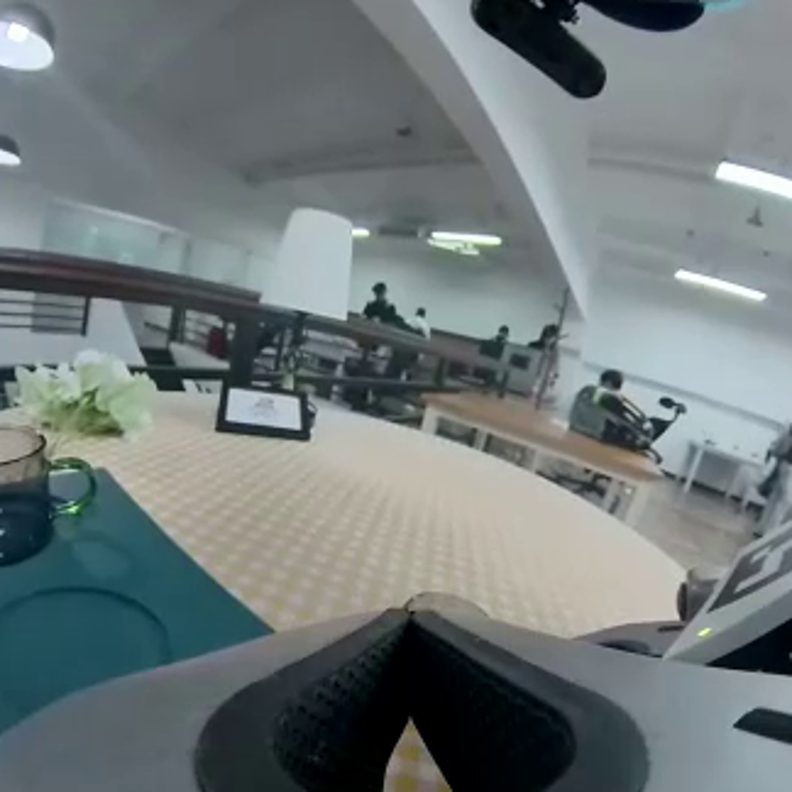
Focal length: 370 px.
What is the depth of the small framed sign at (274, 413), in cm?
59.3
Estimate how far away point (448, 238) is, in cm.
496.9
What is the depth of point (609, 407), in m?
1.555
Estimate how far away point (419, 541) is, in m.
0.364
